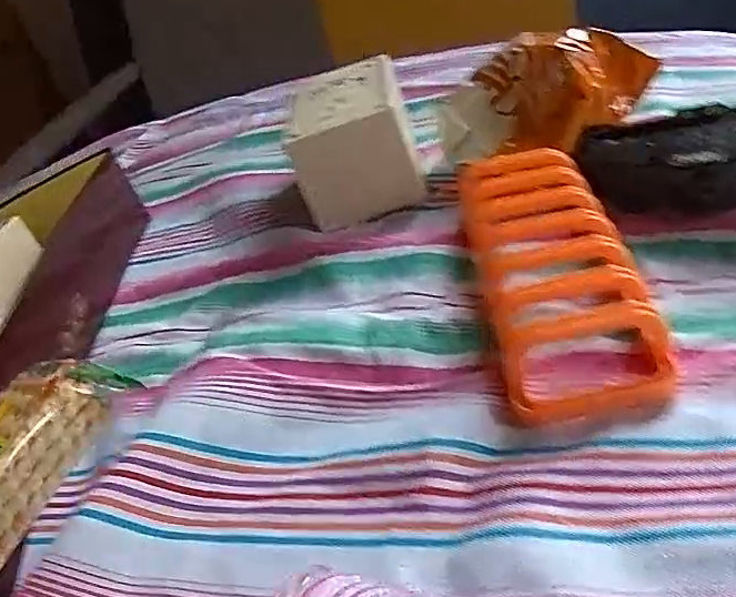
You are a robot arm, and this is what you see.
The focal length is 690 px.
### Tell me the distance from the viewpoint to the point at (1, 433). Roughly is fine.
16 cm.

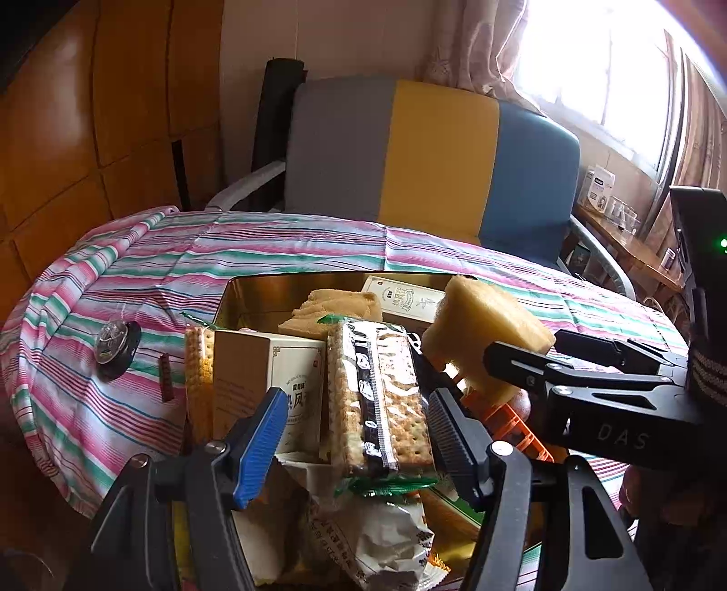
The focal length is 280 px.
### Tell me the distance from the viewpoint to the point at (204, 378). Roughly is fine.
16 cm.

